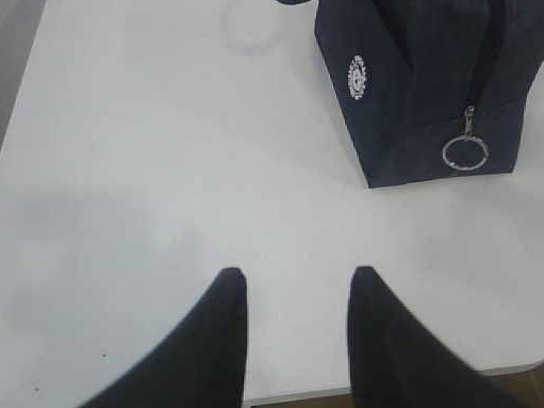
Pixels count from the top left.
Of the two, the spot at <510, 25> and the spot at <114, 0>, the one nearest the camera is the spot at <510, 25>.
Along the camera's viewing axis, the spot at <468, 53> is 314 millimeters out.
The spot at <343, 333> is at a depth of 359 millimeters.
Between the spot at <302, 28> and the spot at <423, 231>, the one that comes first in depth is the spot at <423, 231>.
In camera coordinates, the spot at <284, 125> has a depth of 462 millimeters.
